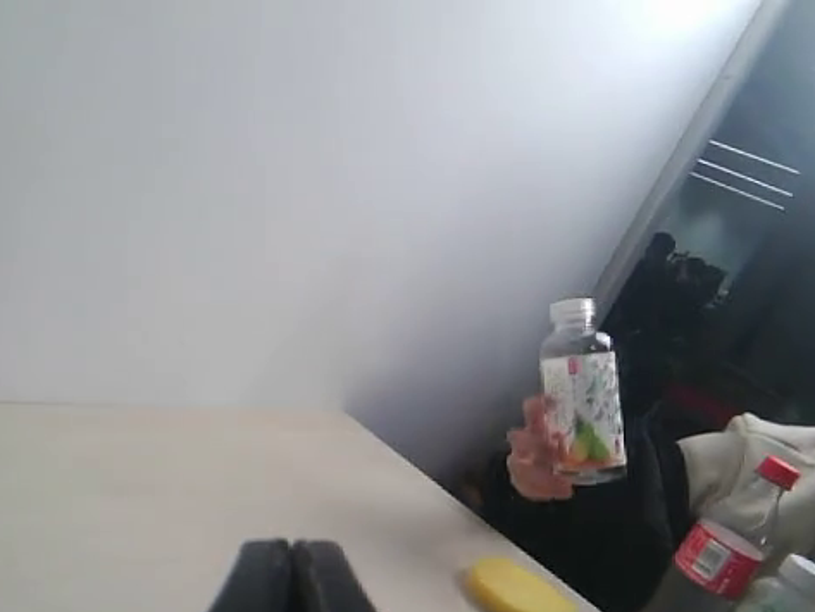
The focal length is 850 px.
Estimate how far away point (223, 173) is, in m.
0.804
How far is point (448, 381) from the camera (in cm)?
129.7
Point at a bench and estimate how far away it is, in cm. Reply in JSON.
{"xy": [0, 533], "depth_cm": 60.8}
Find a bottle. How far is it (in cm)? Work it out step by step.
Position in the image: (581, 404)
Endpoints: (571, 298), (590, 485)
Apparent size = √((590 − 571)² + (485 − 298)²) = 188 px
Actual size ≈ 16.8 cm
Depth = focal length × actual size ÷ apparent size = 850 × 16.8 ÷ 188 = 76.0 cm
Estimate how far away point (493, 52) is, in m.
0.968
